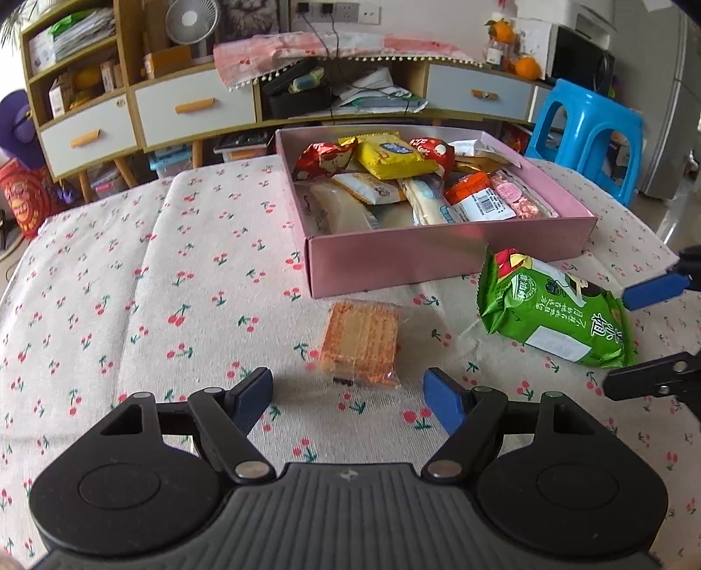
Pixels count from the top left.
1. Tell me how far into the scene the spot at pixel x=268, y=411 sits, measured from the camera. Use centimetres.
Its depth is about 15.0cm.
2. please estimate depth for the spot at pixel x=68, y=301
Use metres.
0.194m from the camera.
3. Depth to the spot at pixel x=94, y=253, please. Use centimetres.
The camera is 23.4cm from the spot at pixel x=94, y=253.
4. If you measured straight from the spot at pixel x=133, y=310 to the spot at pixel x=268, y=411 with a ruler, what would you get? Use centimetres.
roughly 12.5cm
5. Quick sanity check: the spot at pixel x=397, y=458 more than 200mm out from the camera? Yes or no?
No
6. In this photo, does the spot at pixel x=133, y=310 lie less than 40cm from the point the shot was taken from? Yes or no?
Yes
